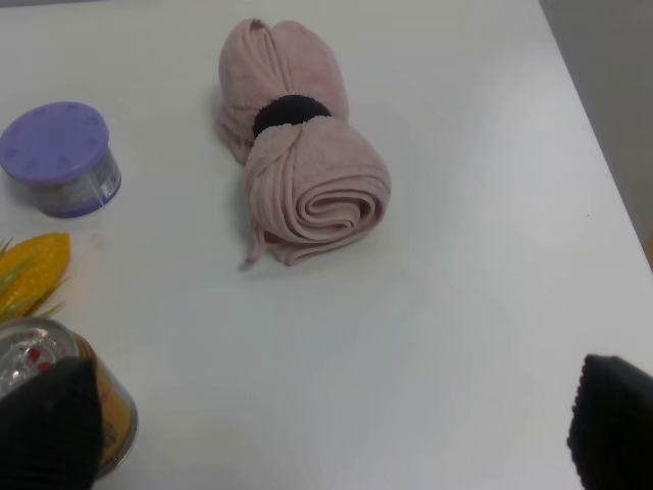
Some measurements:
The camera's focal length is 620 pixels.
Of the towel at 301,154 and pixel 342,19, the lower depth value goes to the towel at 301,154.
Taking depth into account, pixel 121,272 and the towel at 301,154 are 158 millimeters apart.
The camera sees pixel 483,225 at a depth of 468 millimeters.
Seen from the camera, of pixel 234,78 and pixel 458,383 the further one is pixel 234,78.
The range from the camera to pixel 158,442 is 373 millimeters.
